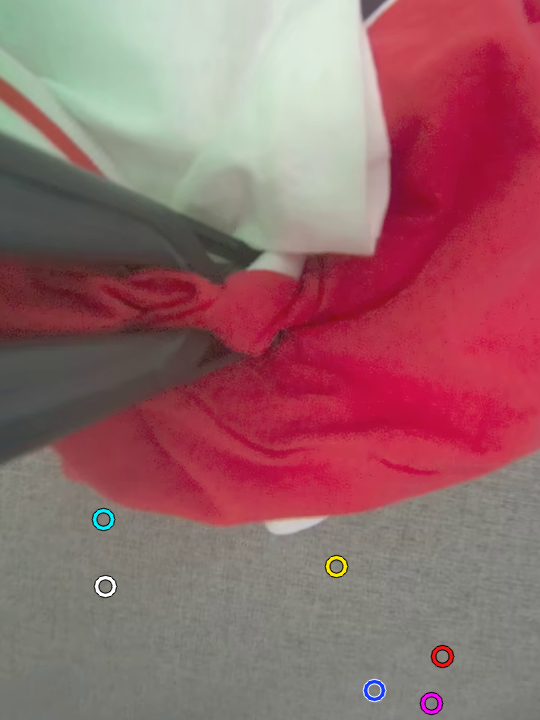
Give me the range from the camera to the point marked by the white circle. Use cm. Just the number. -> 17.5
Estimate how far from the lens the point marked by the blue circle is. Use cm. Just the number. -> 18.4
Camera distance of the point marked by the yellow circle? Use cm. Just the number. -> 17.4
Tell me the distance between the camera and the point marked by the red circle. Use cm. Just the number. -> 18.1
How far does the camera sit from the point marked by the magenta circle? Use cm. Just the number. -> 18.5
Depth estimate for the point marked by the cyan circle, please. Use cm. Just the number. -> 17.0
